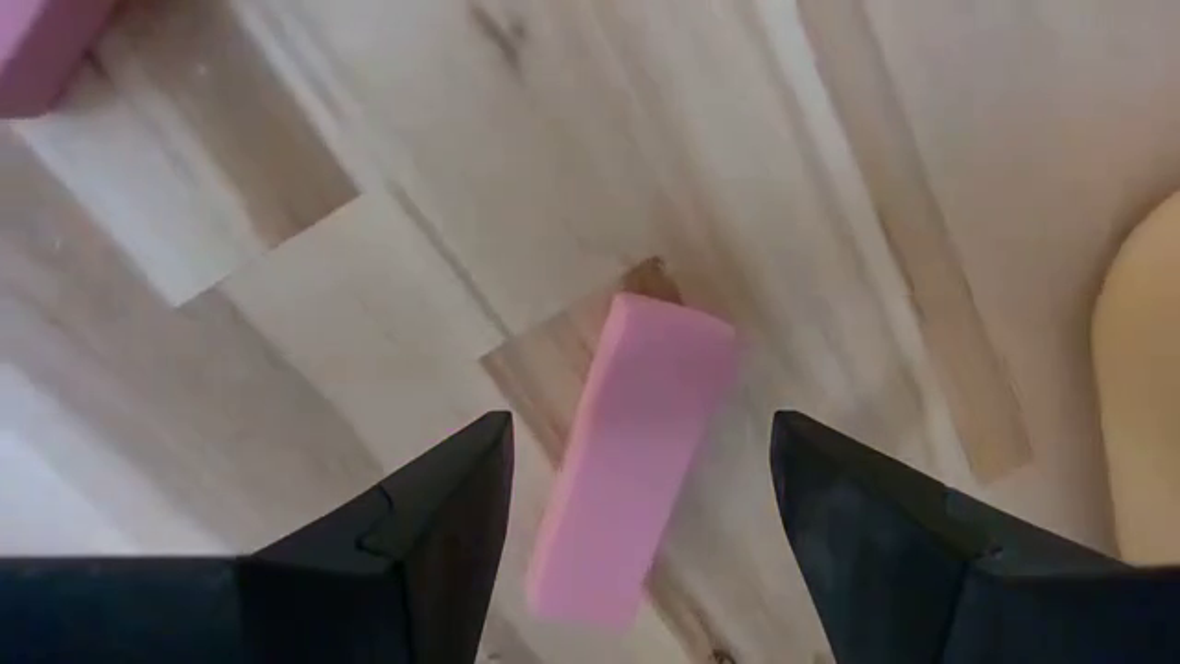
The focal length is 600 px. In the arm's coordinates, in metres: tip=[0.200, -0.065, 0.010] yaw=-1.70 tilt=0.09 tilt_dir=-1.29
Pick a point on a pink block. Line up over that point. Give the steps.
Pink block: at (666, 358)
Going straight down, the gripper lands at: (638, 411)
Error right in the image ~ 0.006 m
Error up in the image ~ 0.012 m
Image right, in the arm's axes = (cos(yaw), sin(yaw)) = (cos(-1.70), sin(-1.70)) = (-0.129, -0.992)
Image up, in the arm's axes = (-sin(yaw), cos(yaw)) = (0.992, -0.129)
Move = error right * image right + error up * image up = 0.006 * (-0.129, -0.992) + 0.012 * (0.992, -0.129) = (0.011, -0.007) m
New position = tip + move = (0.200, -0.065) + (0.011, -0.007) = (0.211, -0.072) m
Distance to move = sqrt(0.011**2 + (-0.007)**2) = 0.013 m
Lined up before the move (within 0.02 m)? 0.013 < 0.02, so yes
